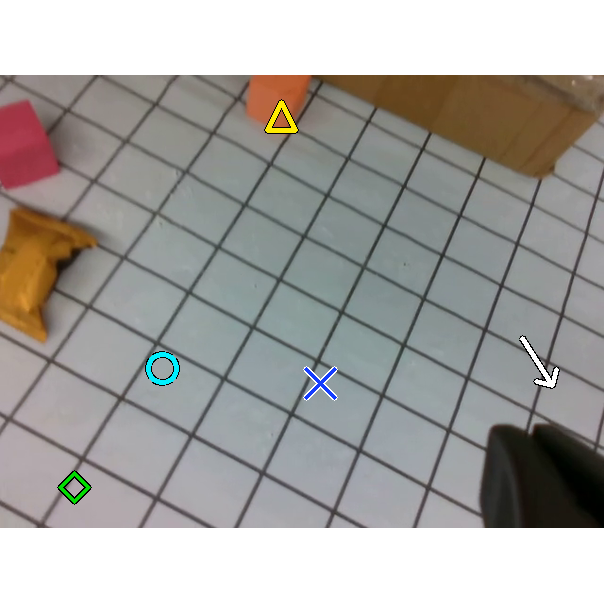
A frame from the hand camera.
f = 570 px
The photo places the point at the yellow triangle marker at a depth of 41.6 centimeters.
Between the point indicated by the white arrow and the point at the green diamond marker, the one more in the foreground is the point at the green diamond marker.
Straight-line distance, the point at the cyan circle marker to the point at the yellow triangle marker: 20.1 centimeters.
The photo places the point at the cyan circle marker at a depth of 35.2 centimeters.
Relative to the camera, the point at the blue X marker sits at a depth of 36.6 centimeters.
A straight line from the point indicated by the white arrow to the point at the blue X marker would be 16.2 centimeters long.
